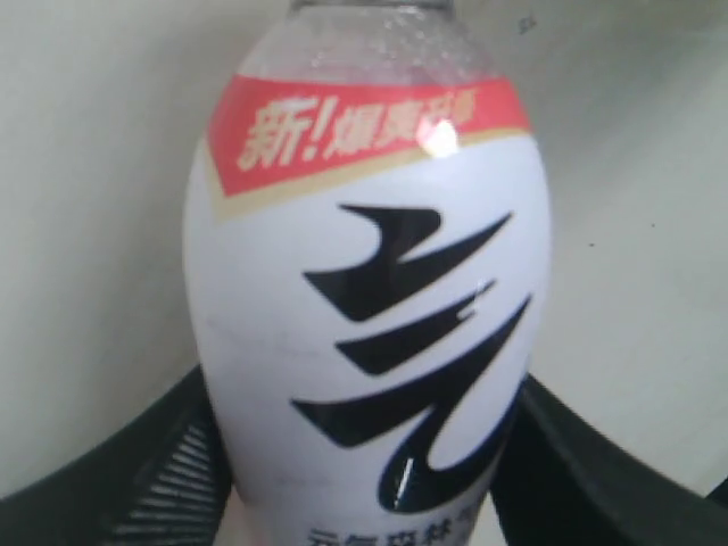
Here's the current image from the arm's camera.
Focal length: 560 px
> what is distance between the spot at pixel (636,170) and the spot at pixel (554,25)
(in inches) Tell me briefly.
My estimate is 1.8 inches.
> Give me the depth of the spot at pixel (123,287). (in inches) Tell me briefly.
5.1 inches, roughly.
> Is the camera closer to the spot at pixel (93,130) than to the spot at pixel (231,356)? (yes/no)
no
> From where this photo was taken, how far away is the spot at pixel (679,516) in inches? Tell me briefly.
2.6 inches from the camera.
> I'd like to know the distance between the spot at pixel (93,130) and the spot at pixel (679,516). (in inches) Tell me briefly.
Estimated: 4.7 inches.
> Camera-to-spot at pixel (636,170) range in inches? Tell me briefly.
The depth is 5.9 inches.
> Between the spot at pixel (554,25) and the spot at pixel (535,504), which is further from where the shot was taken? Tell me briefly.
Farther: the spot at pixel (554,25)
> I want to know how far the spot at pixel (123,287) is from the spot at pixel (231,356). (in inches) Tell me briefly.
2.6 inches
